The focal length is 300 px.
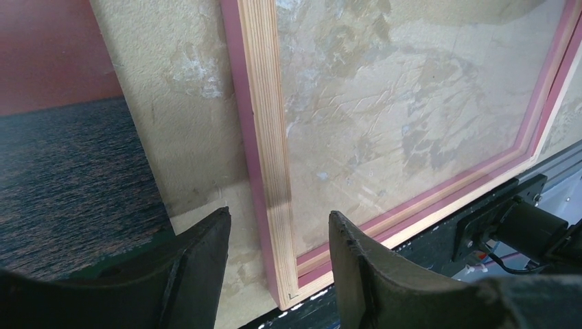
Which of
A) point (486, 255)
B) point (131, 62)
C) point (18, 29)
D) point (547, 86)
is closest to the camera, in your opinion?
point (18, 29)

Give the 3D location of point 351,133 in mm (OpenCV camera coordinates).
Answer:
(36, -22, 191)

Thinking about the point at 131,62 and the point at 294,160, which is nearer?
the point at 131,62

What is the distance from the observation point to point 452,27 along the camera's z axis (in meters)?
0.20

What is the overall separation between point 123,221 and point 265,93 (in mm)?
87

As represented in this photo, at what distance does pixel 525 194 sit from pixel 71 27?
0.52m

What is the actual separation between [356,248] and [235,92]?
0.292 feet

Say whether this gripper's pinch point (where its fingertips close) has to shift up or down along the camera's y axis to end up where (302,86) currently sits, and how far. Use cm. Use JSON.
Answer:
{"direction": "up", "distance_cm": 6.7}

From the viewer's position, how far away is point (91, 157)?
116mm

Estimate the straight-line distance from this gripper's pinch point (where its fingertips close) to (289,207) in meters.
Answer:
0.01

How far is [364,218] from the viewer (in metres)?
0.24

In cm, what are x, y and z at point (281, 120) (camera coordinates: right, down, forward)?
(-0.7, -2.2, 14.0)

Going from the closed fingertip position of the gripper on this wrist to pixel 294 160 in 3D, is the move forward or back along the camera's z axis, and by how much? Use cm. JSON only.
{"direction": "forward", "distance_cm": 2.7}

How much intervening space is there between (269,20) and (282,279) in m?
0.15

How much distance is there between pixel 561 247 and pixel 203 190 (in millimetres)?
395

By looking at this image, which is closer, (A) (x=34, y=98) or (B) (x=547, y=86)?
(A) (x=34, y=98)

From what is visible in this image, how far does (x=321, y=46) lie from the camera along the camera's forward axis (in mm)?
152

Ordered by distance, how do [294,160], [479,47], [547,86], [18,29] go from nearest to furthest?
[18,29]
[294,160]
[479,47]
[547,86]

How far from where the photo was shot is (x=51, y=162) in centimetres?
11.0

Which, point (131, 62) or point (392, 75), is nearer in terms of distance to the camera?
point (131, 62)

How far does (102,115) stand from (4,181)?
0.04 meters

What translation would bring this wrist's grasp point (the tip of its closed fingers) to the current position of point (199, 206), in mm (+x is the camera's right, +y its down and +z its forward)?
(-43, -3, 8)

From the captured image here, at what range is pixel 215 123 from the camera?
0.14 metres

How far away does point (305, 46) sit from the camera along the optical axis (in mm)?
147

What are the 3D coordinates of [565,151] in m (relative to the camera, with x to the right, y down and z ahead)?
(0.415, -0.024, 0.448)

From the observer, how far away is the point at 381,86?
0.19 m

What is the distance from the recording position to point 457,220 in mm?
348
